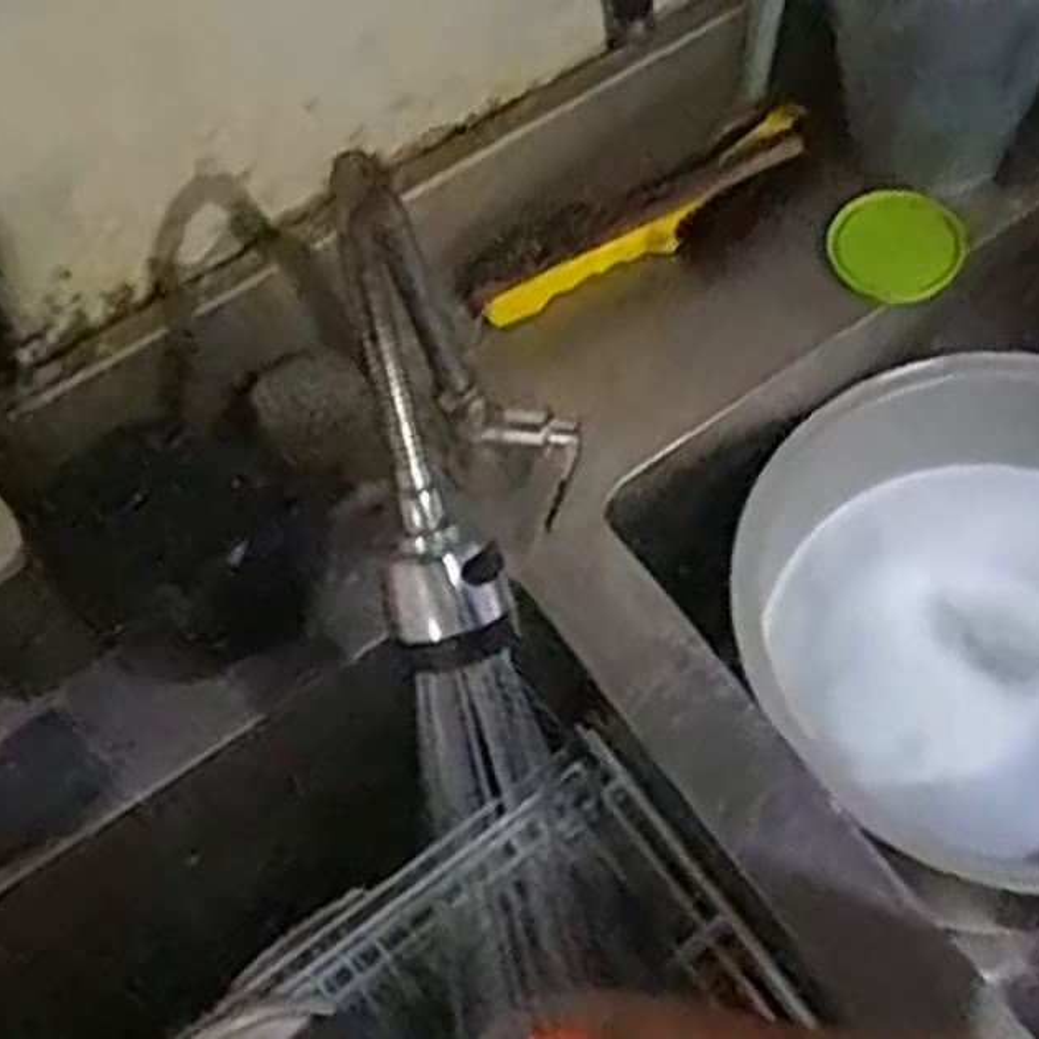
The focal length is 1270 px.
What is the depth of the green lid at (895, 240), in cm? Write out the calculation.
Edges: (824, 247), (967, 247)
Real size parallel to the image plane ≈ 9.2 cm
Size in the image = 967 - 824 = 143 px
Depth = focal length · real size / size in the image = 1270 · 9.2 / 143 = 81.7 cm
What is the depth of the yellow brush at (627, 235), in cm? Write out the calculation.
Edges: (489, 325), (806, 111)
Real size parallel to the image plane ≈ 23.6 cm
Size in the image = √((806 - 489)² + (325 - 111)²) = 382 px
Depth = focal length · real size / size in the image = 1270 · 23.6 / 382 = 78.5 cm
